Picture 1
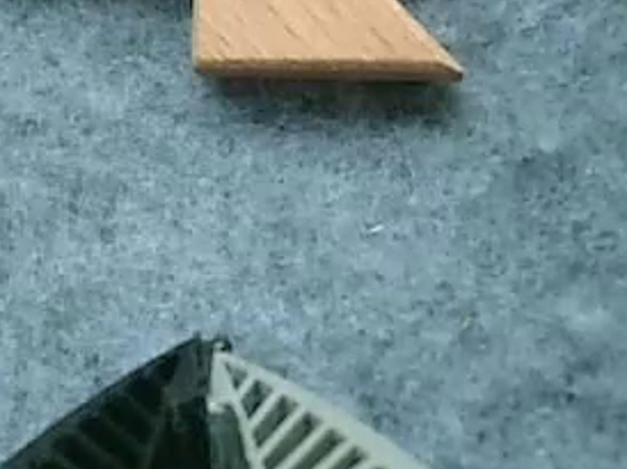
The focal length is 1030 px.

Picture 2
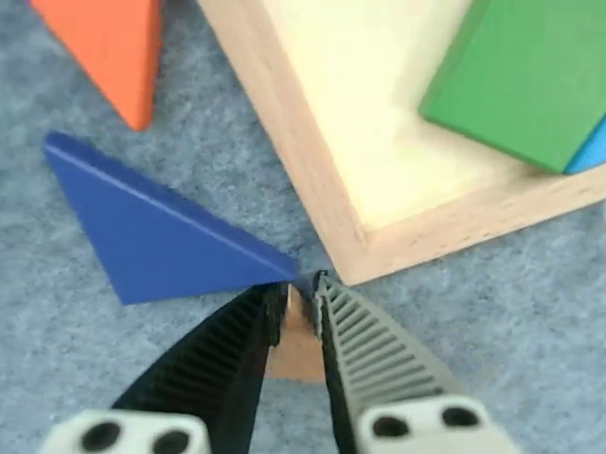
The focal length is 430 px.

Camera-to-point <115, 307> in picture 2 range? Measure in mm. 122 mm
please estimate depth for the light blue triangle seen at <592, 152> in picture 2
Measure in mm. 92 mm
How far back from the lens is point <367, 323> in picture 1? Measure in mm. 134 mm
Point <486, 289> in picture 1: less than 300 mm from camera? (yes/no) yes
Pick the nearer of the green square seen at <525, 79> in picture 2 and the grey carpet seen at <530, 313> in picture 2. the green square
